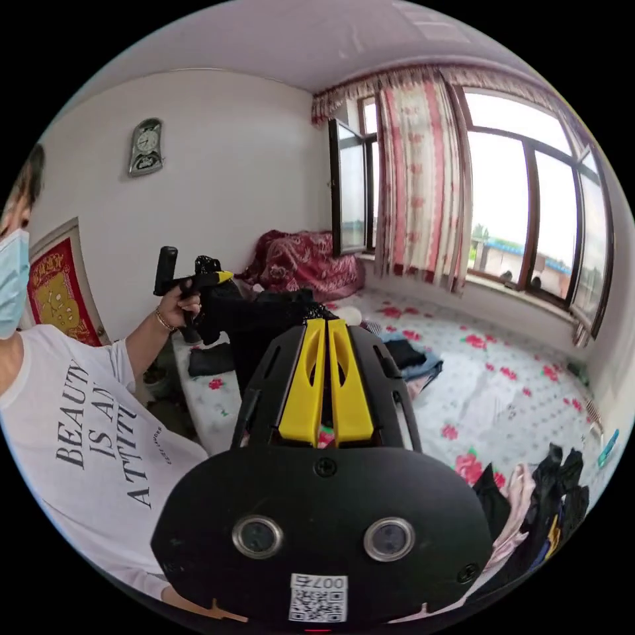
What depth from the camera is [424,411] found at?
75.6 centimetres

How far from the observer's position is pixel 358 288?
2.07 m

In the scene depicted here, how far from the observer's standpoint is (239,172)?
4.313ft

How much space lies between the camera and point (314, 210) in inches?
79.34

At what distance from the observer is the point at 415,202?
1404 mm

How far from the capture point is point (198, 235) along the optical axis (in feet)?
4.38

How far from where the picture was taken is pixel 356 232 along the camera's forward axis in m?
2.02

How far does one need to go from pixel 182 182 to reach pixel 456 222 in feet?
7.76

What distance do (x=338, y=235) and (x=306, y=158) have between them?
42.75 inches

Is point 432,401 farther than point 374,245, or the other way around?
point 374,245

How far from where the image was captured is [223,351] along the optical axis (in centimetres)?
112.7

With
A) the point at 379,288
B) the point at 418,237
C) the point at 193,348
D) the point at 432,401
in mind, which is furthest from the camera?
the point at 379,288

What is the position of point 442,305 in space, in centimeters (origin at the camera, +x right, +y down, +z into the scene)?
(124.4, -19.5, 162.4)

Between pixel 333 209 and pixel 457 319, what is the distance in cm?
160.1

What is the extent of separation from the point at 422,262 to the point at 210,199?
2.06m

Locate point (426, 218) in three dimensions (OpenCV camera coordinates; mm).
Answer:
(1005, -983, 1396)

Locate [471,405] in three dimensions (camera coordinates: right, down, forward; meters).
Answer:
(0.816, 0.427, 0.737)

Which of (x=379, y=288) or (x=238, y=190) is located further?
(x=379, y=288)

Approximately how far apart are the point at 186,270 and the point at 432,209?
7.511ft

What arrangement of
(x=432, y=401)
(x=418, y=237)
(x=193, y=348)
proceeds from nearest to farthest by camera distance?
(x=432, y=401)
(x=193, y=348)
(x=418, y=237)

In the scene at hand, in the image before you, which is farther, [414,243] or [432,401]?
[414,243]

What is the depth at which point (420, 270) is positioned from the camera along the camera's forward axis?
5.389 ft

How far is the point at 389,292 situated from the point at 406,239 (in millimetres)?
607
